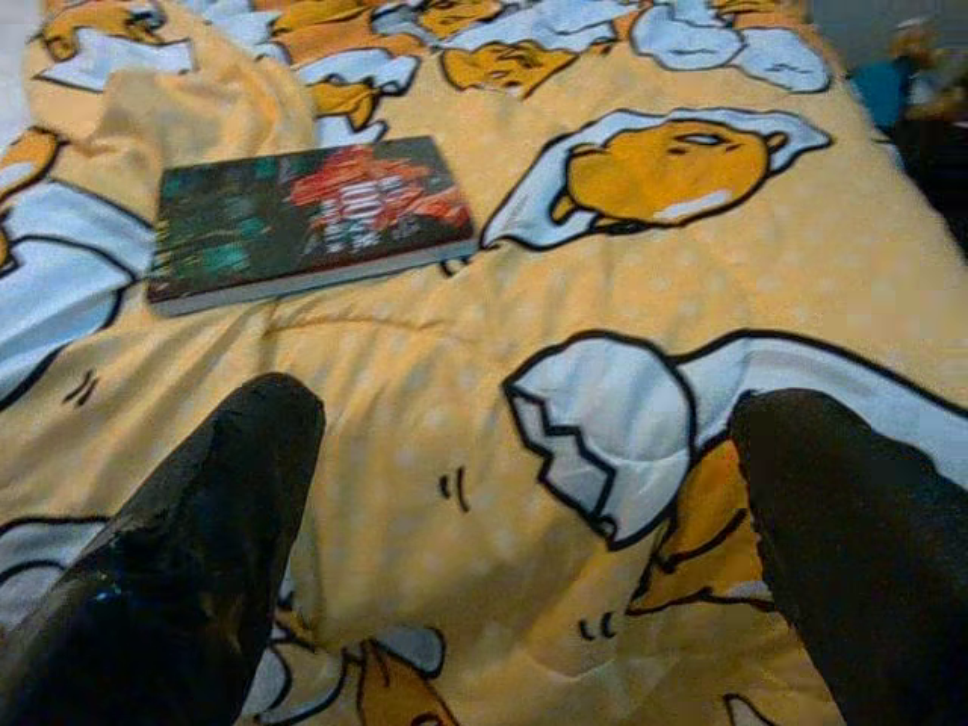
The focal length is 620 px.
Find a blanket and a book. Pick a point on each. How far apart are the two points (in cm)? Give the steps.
Blanket: at (525, 551), depth ≈ 33.2 cm
Book: at (257, 227), depth ≈ 39.4 cm
Gap across the image ≈ 25.3 cm
Depth gap = 39.4 − 33.2 = 6.2 cm
Distance = √(gap across the image² + depth gap²) = √(25.3² + 6.2²) = 26.0 cm
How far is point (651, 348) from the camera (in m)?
0.330
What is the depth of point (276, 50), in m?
0.627
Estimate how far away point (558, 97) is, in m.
0.510
